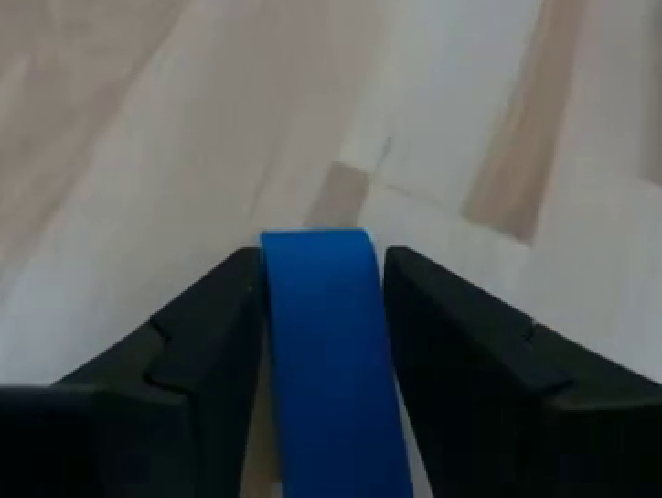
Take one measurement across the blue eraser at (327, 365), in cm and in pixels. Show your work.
Actual span ≈ 1.8 cm
Endpoints: (273, 371), (389, 359)
Span in pixels = √((389 - 273)² + (371 - 359)²) = 117 px
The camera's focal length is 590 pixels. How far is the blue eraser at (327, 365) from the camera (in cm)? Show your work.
Depth = focal length · actual span / span in pixels = 590 · 1.8 / 117 = 9.1 cm
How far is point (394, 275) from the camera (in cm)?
9.8
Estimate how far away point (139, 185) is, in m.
0.112
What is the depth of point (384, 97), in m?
0.124
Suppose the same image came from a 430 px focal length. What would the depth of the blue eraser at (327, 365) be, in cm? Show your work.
Depth = focal length · actual span / span in pixels = 430 · 1.8 / 117 = 6.6 cm
